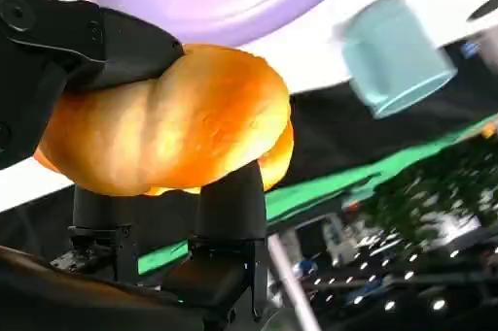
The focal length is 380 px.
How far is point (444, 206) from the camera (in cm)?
374.2
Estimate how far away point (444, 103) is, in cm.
88.4
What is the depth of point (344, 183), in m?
0.966
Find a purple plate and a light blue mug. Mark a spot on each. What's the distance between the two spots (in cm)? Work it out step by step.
Purple plate: pixel (221, 13), depth ≈ 26.8 cm
Light blue mug: pixel (396, 64), depth ≈ 35.9 cm
Difference across the image ≈ 16.9 cm
Depth difference = 35.9 - 26.8 = 9.1 cm
Total distance = √(difference across the image² + depth difference²) = √(16.9² + 9.1²) = 19.2 cm
